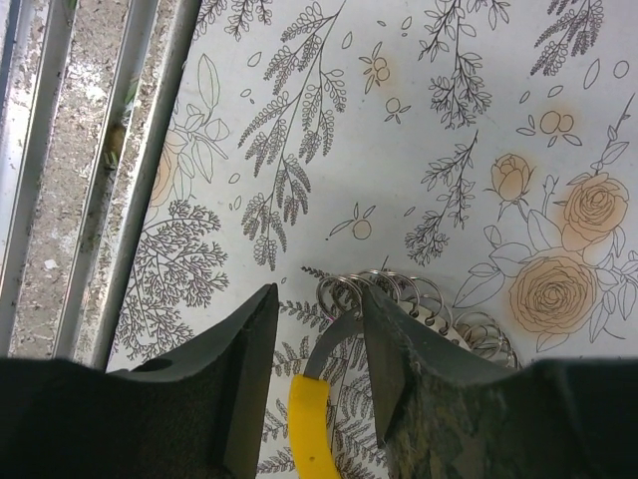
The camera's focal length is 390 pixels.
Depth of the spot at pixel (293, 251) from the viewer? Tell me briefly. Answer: Along the camera's viewing axis, the spot at pixel (293, 251) is 6.7 inches out.
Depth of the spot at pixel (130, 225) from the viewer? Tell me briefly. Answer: Along the camera's viewing axis, the spot at pixel (130, 225) is 6.7 inches out.
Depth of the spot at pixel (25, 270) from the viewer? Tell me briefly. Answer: Along the camera's viewing axis, the spot at pixel (25, 270) is 6.9 inches out.
